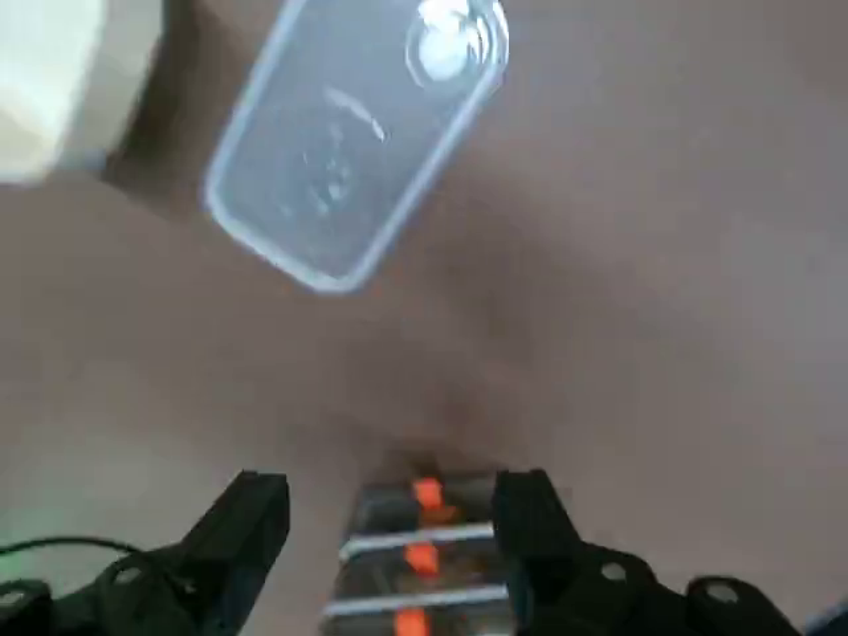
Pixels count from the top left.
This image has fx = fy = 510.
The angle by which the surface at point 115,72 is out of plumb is 5°.
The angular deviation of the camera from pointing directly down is 23°.
